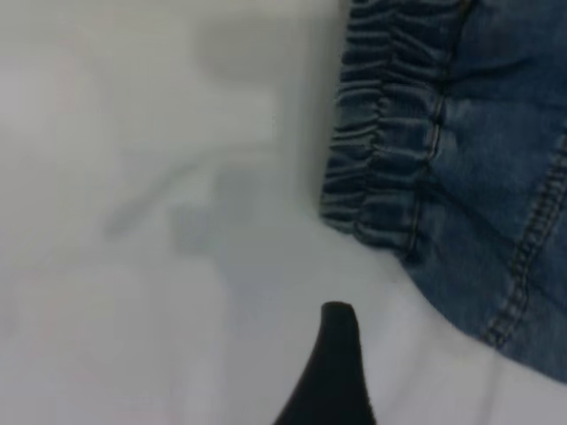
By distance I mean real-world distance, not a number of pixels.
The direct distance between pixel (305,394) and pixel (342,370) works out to 10mm.
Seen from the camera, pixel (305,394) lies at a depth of 90mm.
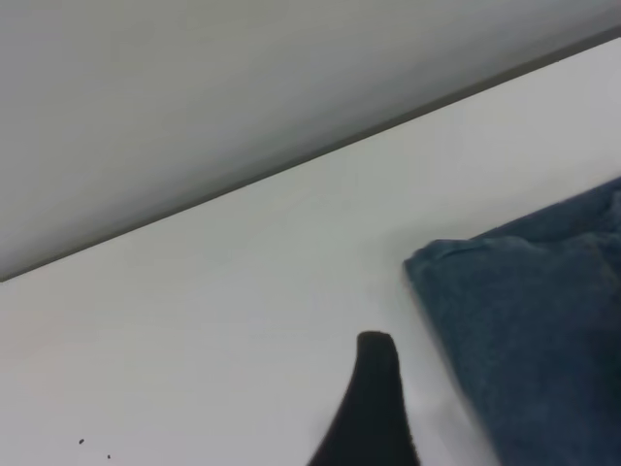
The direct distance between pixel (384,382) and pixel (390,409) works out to 8mm.
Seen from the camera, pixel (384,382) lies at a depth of 104mm.
